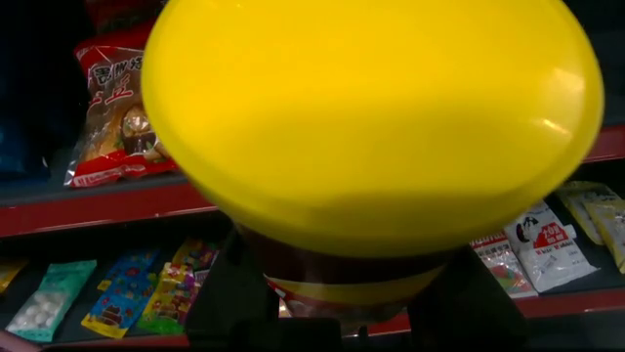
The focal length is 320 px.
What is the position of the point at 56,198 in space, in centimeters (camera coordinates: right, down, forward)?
(-35.7, 2.1, 43.1)

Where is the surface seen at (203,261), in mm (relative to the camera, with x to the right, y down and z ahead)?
(-287, 204, 811)

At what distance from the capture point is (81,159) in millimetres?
449

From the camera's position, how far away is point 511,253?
681mm

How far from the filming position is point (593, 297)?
0.646 meters

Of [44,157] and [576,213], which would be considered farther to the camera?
[576,213]

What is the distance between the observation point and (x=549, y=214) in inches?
28.65

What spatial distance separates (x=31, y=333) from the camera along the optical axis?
710 millimetres

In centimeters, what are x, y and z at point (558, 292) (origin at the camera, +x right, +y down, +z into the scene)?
(49.5, 22.5, 64.6)

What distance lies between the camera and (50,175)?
0.491 meters

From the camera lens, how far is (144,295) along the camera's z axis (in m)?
0.775

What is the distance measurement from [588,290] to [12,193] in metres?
1.029

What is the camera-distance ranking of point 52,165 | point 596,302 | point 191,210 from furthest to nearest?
point 596,302, point 52,165, point 191,210

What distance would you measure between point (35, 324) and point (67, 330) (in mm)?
64

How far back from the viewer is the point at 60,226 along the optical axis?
43.4 cm

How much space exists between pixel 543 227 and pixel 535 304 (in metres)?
0.172

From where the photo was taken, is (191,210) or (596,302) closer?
(191,210)

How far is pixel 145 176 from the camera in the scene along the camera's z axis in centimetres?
43.0

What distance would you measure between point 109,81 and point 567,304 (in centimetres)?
94.0

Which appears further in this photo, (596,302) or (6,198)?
(596,302)

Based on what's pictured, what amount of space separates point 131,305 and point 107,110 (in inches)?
20.89

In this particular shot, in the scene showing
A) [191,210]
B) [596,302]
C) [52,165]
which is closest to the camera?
[191,210]

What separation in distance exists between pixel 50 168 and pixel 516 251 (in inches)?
35.77
